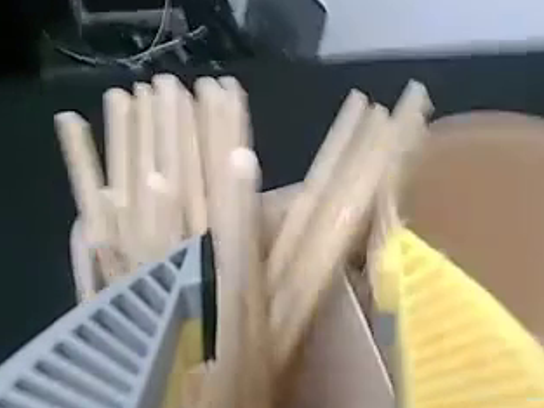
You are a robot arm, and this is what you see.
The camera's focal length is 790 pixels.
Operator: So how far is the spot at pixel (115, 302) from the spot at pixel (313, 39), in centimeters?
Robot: 125.3 centimeters
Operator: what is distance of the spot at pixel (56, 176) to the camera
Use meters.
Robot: 0.439 meters
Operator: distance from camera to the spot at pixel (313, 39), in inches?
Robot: 52.2 inches
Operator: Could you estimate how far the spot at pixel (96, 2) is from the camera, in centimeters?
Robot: 170.8 centimeters
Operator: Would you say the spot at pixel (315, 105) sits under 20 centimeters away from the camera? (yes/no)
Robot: no
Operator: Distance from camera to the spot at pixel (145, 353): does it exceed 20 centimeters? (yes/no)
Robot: no
